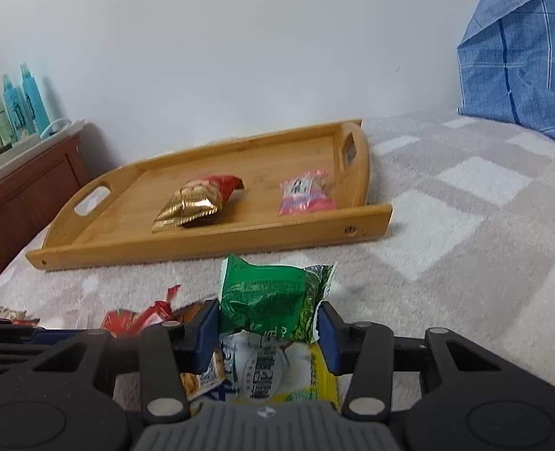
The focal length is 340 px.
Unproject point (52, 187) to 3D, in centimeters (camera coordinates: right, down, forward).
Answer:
(-44.7, -7.5, 58.2)

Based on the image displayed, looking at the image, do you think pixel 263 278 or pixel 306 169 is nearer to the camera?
pixel 263 278

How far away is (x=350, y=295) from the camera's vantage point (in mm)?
211

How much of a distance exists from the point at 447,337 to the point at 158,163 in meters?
0.50

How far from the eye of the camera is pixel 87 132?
729mm

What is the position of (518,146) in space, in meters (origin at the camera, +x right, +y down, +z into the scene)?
(0.308, -0.100, 0.355)

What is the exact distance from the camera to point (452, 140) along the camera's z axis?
0.40 meters

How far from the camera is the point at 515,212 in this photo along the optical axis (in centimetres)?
24.0

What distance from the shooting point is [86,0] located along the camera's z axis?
55.2cm

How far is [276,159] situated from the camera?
418 mm

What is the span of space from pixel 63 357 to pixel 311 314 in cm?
10.1

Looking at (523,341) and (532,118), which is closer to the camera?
(523,341)

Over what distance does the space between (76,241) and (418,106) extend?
24.70 inches

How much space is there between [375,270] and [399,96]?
1.664 ft

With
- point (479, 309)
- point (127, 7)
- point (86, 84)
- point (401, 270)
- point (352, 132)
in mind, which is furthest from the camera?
point (86, 84)

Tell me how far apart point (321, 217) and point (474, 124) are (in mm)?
376

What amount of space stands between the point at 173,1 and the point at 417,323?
26.97 inches

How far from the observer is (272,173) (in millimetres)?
381

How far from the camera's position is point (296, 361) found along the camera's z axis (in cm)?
16.6

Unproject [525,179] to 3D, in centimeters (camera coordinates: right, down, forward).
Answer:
(25.2, -4.6, 28.3)

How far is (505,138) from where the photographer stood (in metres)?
0.39

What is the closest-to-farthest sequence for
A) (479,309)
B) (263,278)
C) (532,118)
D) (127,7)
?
1. (263,278)
2. (479,309)
3. (532,118)
4. (127,7)

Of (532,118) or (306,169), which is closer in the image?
(306,169)
